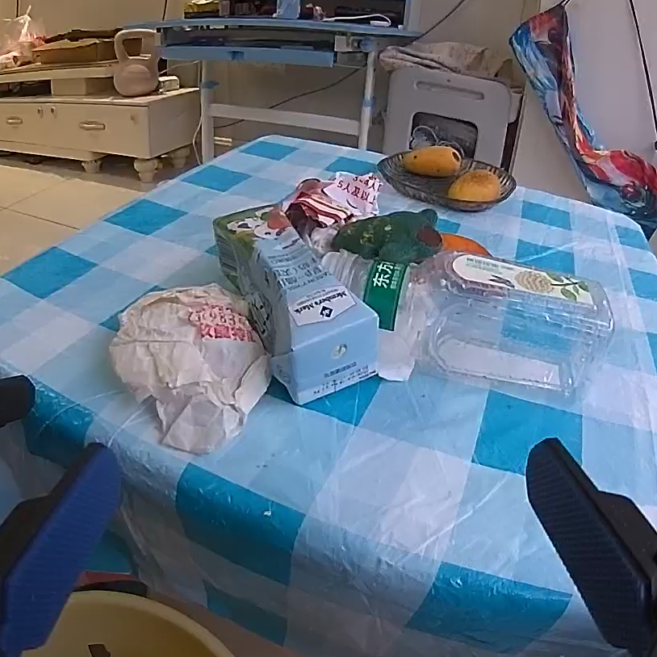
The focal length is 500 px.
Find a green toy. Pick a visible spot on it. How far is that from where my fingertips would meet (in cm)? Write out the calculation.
Where the fingertips would meet: at (326, 446), depth ≈ 12.9 cm
Green toy: at (400, 236), depth ≈ 27.9 cm
Forward = object depth - fingertip depth = 27.9 - 12.9 = 15.0 cm
Right of the fingertips ≈ 4.4 cm
Down from the fingertips ≈ -7.8 cm
Distance = sqrt(forward^2 + right^2 + down^2) = sqrt(15.0^2 + 4.4^2 + (-7.8)^2) = 17.5 cm
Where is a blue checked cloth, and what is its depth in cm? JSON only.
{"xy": [364, 527], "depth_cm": 17.8}
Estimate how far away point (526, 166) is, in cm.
126.8
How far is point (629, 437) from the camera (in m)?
0.221
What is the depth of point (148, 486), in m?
0.199
